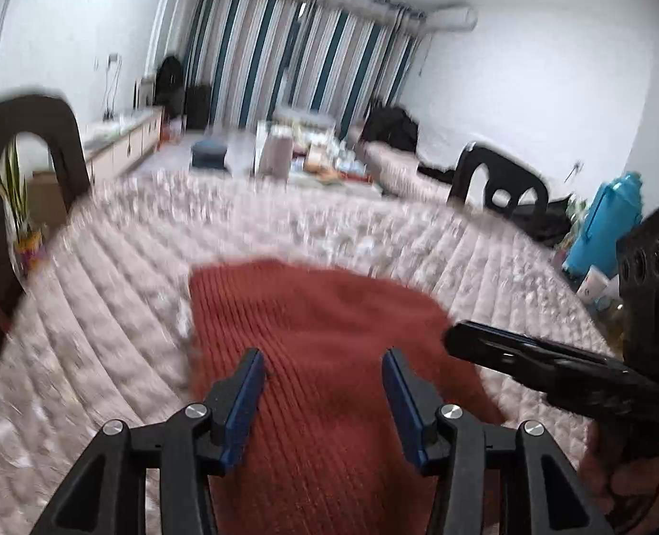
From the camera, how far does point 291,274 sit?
0.203 meters

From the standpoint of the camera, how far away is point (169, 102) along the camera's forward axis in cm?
257.3

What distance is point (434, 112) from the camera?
3.075m

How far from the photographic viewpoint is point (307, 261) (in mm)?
310

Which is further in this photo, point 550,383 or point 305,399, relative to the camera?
point 305,399

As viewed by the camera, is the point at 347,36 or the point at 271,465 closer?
the point at 271,465

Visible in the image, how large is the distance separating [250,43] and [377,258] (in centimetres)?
401.1

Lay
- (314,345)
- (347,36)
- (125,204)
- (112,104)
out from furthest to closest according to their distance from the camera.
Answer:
(347,36)
(112,104)
(125,204)
(314,345)

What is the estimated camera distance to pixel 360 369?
14.8cm

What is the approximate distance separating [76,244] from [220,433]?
28.9 centimetres

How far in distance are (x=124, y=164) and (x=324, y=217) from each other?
1.971m

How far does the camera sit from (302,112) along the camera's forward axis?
11.532ft

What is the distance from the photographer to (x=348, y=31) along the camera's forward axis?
3033mm

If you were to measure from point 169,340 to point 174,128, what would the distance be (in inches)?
126.65

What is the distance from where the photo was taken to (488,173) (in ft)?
2.052

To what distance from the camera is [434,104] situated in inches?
120.79

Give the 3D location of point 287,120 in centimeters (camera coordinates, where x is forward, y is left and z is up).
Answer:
(300.8, 46.0, 166.6)

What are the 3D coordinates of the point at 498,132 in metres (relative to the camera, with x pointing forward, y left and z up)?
(2.169, -1.560, 1.249)

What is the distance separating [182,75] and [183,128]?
73.5 cm

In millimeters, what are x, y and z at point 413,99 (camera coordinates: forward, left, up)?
(3494, -1177, 2340)

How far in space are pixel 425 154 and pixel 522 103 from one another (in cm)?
132.1

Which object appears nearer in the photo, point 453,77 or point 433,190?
point 433,190

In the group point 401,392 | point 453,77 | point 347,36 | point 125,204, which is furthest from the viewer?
point 347,36
